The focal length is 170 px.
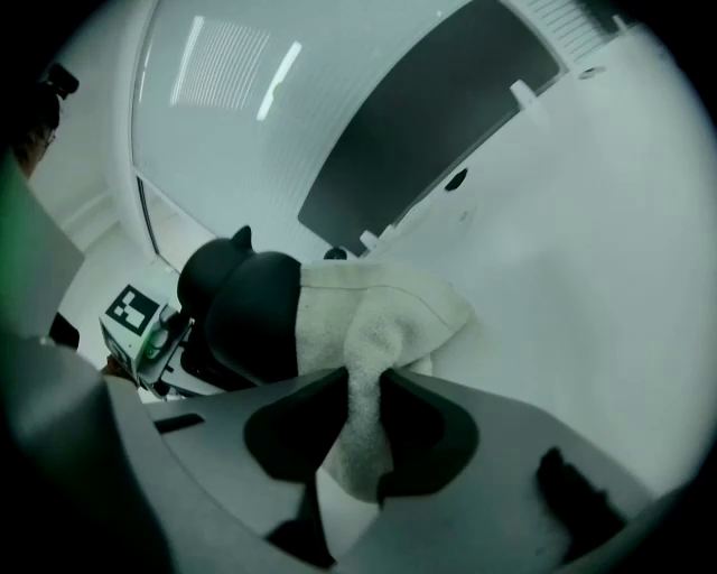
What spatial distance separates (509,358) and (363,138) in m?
0.45

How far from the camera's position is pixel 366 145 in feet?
1.04

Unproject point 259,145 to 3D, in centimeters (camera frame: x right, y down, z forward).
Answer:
(-31.5, -43.4, 38.3)

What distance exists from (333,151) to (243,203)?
16.67 inches

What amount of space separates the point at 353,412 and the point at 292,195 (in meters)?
0.59

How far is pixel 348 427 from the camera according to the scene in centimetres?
9.0

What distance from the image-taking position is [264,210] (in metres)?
0.54

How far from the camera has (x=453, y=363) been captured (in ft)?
0.34

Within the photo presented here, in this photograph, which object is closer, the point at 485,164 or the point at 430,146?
the point at 485,164

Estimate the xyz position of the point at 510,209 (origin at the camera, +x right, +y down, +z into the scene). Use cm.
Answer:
(14.3, -7.4, 12.3)

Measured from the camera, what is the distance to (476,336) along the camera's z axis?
0.10 metres

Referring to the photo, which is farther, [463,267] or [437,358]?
[463,267]

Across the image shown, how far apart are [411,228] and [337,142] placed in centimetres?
26.7

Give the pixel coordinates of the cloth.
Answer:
[376, 320]

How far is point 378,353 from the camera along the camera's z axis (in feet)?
0.33

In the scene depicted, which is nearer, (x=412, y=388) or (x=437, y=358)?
(x=412, y=388)

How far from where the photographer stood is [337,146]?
0.33 metres

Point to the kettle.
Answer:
(241, 315)

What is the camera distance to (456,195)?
233 millimetres
